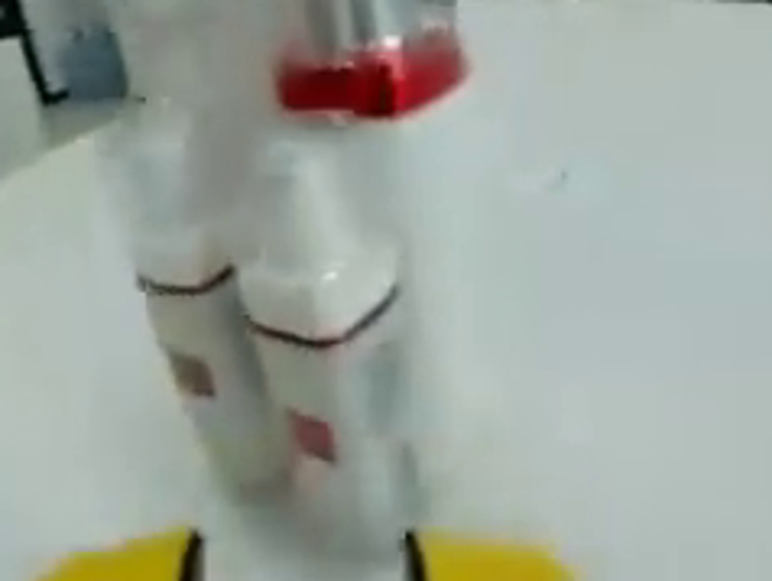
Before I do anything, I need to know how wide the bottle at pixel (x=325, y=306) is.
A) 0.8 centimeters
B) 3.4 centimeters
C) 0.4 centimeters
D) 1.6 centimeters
B) 3.4 centimeters
